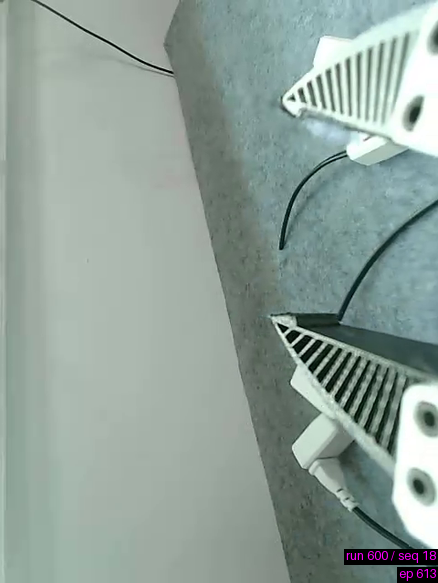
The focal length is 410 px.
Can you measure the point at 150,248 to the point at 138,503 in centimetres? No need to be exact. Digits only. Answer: 28
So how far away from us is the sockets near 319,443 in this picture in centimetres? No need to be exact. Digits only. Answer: 30
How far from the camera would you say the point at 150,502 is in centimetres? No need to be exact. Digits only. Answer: 38
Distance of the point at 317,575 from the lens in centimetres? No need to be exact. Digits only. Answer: 35
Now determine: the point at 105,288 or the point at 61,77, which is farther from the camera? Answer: point at 61,77
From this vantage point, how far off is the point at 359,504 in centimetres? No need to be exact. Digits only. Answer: 30
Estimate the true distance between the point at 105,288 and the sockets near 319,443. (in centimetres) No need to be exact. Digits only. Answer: 28
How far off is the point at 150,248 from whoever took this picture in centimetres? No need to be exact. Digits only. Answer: 50
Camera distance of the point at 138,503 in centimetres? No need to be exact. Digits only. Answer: 37
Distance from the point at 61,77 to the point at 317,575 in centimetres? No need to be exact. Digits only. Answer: 66
